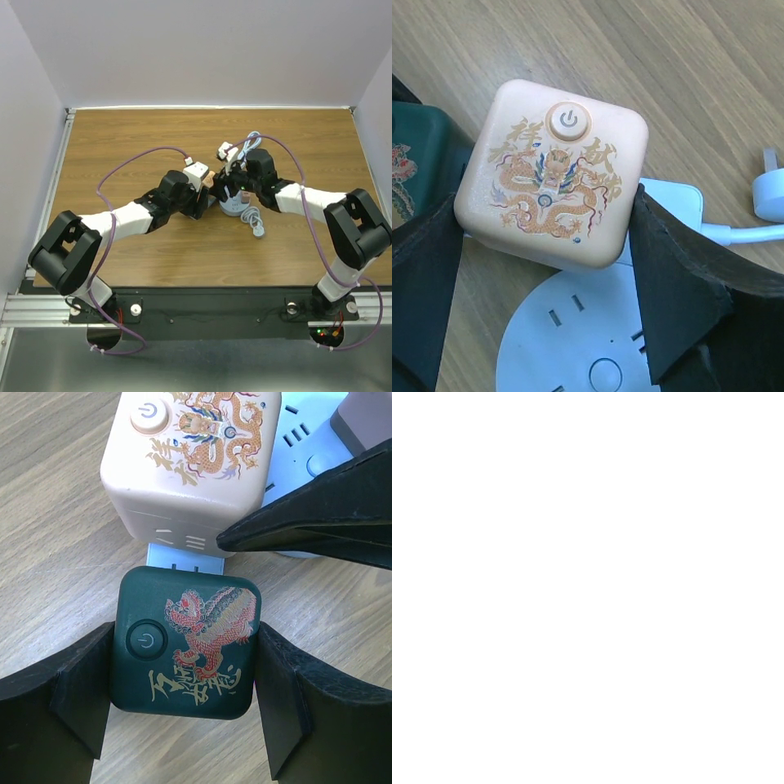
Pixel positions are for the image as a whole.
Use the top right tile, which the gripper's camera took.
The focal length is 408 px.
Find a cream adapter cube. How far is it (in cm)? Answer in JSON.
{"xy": [554, 168], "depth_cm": 13.2}
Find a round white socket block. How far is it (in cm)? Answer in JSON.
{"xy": [578, 342], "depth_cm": 18.8}
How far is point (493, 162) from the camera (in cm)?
13.2
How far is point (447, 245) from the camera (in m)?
0.126
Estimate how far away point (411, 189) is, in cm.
15.3
